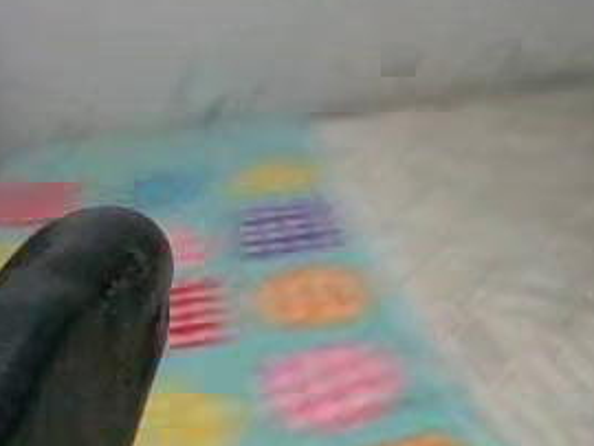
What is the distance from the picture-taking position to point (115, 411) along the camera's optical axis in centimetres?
8.9

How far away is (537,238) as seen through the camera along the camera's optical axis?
3.212 feet

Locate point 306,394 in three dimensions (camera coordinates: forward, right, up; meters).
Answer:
(0.756, 0.010, -0.144)

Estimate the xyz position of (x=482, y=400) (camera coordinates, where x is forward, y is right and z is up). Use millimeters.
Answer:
(724, 153, -146)

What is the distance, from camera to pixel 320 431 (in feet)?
2.335

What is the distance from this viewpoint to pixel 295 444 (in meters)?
0.699

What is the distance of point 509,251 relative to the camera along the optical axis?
3.124ft

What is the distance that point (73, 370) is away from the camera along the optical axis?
7.6 centimetres

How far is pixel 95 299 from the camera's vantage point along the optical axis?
8.2cm

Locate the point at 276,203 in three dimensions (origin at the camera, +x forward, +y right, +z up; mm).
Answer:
(1121, -23, 25)

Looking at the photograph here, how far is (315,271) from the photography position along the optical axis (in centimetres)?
95.4

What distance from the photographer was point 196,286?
945 mm
